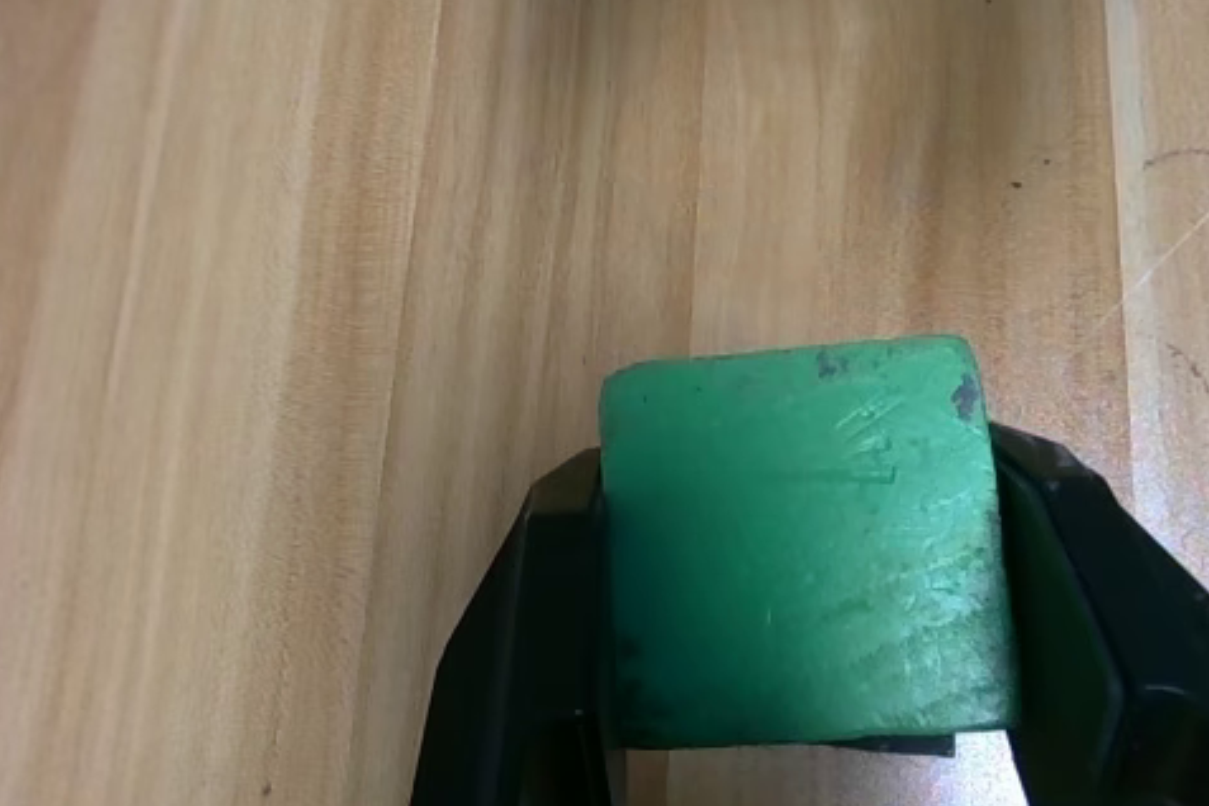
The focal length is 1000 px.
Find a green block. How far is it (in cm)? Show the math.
Location: (802, 541)
Edges: (795, 349), (816, 744)
Size in pixels = √((816 − 795)² + (744 − 349)²) = 396 px
Real size ≈ 4.3 cm
Depth = focal length × real size / size in pixels = 1000 × 4.3 / 396 = 10.9 cm
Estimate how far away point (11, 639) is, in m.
0.196
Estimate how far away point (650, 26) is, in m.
0.212
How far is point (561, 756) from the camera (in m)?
0.083
